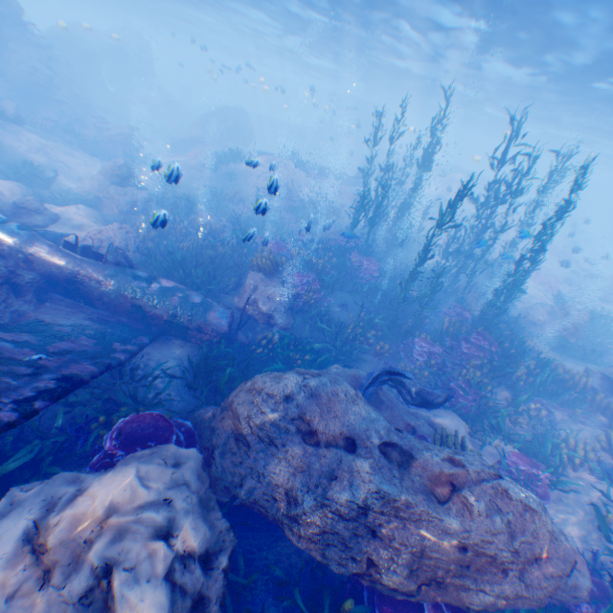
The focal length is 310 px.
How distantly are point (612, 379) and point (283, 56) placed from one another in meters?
46.3

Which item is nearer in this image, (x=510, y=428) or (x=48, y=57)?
(x=510, y=428)

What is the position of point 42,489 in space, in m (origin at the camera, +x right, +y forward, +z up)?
(-3.45, 4.01, -2.40)

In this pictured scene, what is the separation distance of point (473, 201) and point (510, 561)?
41.3 ft

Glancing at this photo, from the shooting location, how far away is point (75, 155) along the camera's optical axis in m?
18.3

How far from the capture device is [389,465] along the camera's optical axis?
509cm

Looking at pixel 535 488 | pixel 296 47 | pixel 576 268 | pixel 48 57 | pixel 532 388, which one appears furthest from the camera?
pixel 576 268

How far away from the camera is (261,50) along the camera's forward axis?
39125 mm

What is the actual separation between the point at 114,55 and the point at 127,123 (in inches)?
316

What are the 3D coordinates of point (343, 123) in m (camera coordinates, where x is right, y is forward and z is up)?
(5.29, 44.00, 26.33)

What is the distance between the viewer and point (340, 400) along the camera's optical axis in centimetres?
592

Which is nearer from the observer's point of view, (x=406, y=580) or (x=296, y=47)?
(x=406, y=580)

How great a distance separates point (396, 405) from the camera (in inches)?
331

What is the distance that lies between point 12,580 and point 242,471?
2.89m

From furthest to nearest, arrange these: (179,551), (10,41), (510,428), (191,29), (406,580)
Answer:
(191,29) → (10,41) → (510,428) → (406,580) → (179,551)

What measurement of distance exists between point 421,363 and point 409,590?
284 inches

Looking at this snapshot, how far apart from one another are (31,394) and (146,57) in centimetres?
4783

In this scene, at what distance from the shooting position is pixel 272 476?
5203 millimetres

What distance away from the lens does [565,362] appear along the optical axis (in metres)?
13.2

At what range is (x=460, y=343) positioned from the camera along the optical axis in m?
10.8

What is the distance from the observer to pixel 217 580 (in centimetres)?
367

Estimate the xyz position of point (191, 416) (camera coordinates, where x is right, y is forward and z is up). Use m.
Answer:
(-2.59, 6.87, -2.46)

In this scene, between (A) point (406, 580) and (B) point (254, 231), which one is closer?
(A) point (406, 580)
